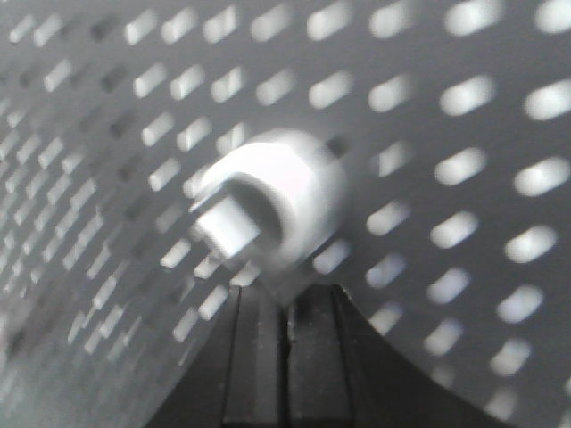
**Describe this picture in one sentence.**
A blurry close-up shows dark gripper fingers near a shiny, rounded, silvery-white part on a dark grey panel covered with rows of light holes.

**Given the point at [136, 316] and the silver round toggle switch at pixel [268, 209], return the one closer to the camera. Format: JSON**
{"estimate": "silver round toggle switch at pixel [268, 209]"}

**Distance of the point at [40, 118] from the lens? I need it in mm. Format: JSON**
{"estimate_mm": 192}

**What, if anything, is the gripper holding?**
The gripper doesn't appear to be holding anything; its dark fingertips are just below a blurry, shiny, rounded part.

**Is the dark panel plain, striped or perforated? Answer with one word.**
Perforated

